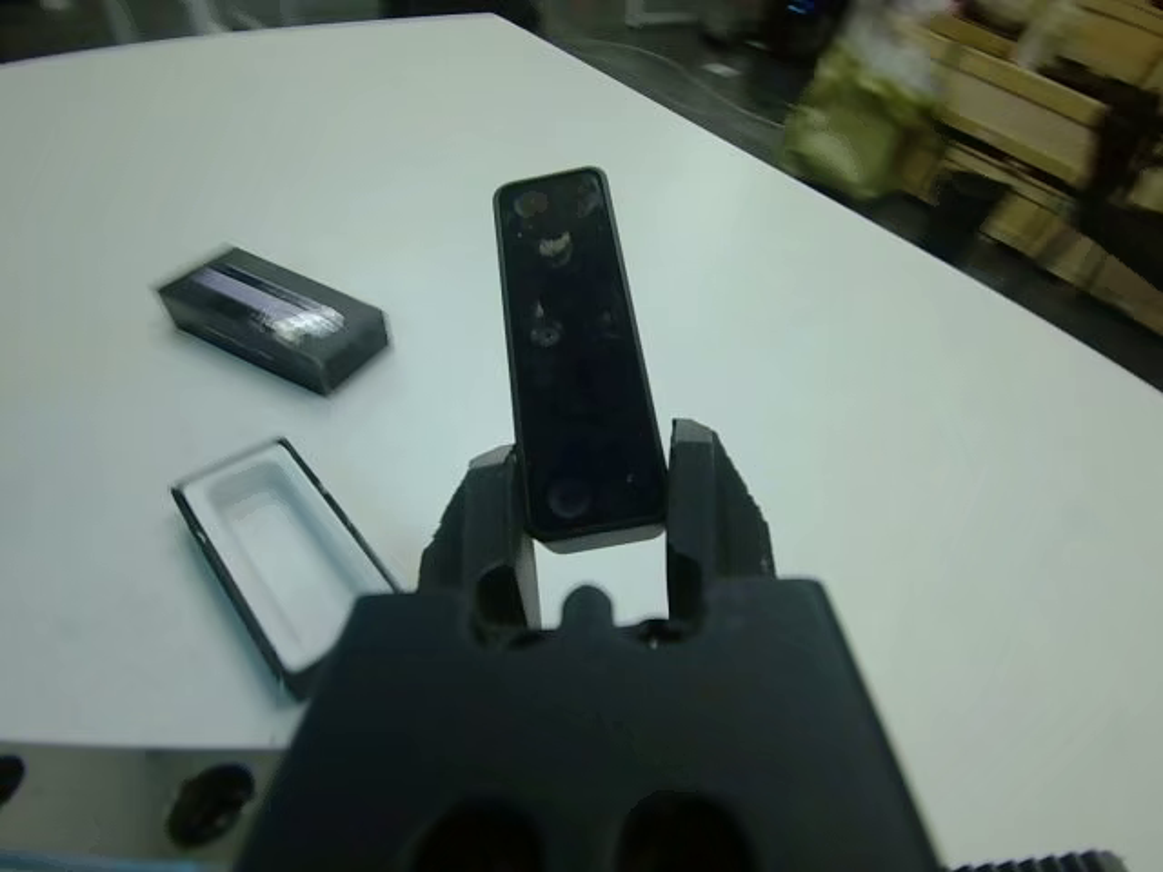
Question: What's the real length of the box located at <284, 322>, longest dimension (centimeters)? Spell it out.
Answer: eleven centimetres

